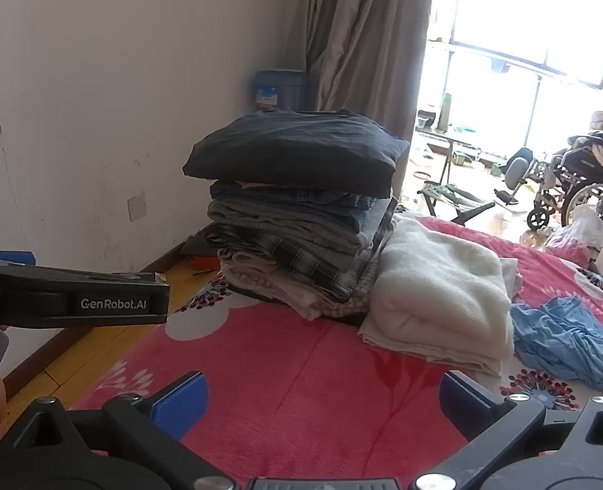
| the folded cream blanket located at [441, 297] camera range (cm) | 64.4 |
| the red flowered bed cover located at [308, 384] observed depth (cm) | 62.6 |
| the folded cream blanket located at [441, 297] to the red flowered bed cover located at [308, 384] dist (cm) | 28.0 |
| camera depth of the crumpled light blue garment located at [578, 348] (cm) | 61.4 |
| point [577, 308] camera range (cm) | 76.9 |
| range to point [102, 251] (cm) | 146.5 |
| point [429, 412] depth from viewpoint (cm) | 56.8 |
